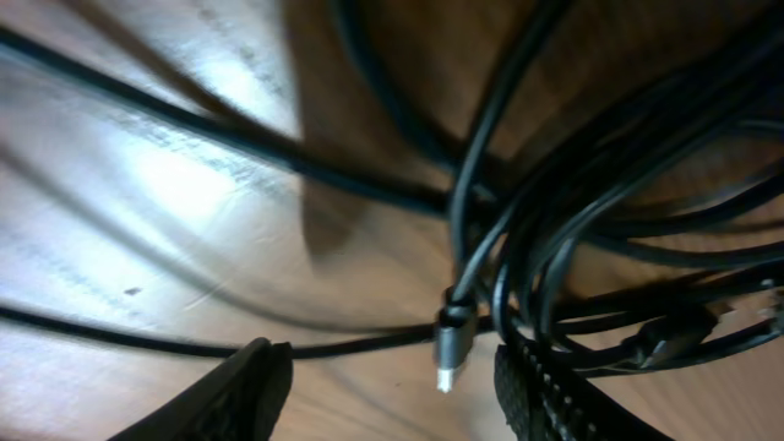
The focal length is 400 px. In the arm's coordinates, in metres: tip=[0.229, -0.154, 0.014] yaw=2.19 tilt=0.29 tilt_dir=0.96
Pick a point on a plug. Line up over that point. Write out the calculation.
Plug: at (456, 320)
Spot straight below the gripper: (382, 275)
Gap right in the picture ≈ 0.017 m
Gap up in the picture ≈ 0.001 m
Picture right, in the arm's axes = (cos(yaw), sin(yaw)) = (cos(2.19), sin(2.19)) = (-0.580, 0.814)
Picture up, in the arm's axes = (-sin(yaw), cos(yaw)) = (-0.814, -0.580)
Move = gap right · picture right + gap up · picture up = 0.017 · (-0.580, 0.814) + 0.001 · (-0.814, -0.580) = (-0.011, 0.013) m
New position = tip + move = (0.229, -0.154) + (-0.011, 0.013) = (0.218, -0.141) m
Distance to move = √((-0.011)² + 0.013²) = 0.017 m
Lined up before moving (within 0.02 m)? 0.017 < 0.02, so yes
